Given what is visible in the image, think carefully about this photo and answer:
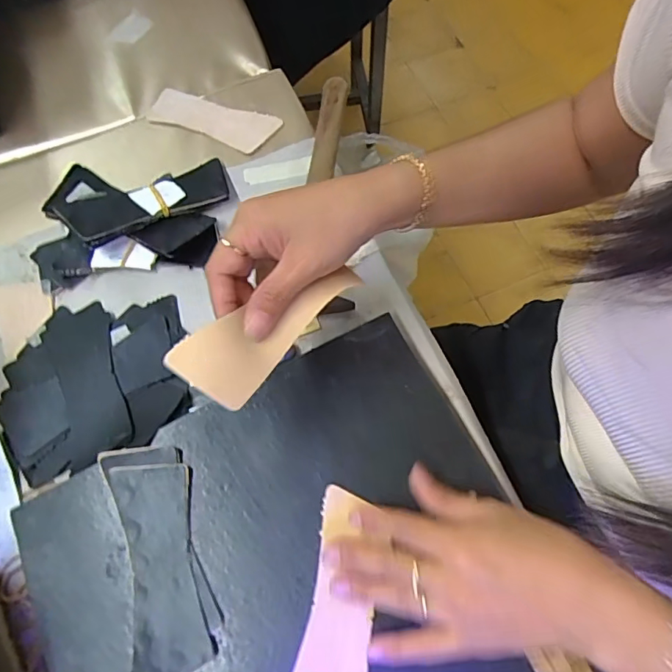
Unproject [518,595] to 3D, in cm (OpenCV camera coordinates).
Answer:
(9.6, 13.6, 27.1)

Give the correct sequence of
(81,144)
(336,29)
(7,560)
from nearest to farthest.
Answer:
(7,560) → (81,144) → (336,29)

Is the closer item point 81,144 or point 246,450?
point 246,450

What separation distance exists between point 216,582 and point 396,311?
0.24m

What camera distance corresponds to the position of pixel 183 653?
0.33 metres

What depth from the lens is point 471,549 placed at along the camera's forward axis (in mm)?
286

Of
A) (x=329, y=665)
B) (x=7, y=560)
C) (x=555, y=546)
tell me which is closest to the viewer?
(x=555, y=546)

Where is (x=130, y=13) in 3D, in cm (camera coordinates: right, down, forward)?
(-23.6, -37.1, 57.2)

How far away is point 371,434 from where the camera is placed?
0.38m

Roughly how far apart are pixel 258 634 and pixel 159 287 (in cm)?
27.6

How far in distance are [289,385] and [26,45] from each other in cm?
49.6

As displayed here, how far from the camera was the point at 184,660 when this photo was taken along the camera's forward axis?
0.33 metres

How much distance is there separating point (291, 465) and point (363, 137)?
347 mm

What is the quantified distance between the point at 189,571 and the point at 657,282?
0.32 metres

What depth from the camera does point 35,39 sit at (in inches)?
21.84

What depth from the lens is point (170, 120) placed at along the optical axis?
1.659 ft

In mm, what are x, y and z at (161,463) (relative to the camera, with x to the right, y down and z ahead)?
(-122, 88, 366)

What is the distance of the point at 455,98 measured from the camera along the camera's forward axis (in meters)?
1.48

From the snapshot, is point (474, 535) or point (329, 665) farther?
point (329, 665)

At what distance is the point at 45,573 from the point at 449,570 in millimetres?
261

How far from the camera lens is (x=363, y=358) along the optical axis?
0.39m

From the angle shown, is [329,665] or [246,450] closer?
[329,665]

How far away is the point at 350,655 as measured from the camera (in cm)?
32.6
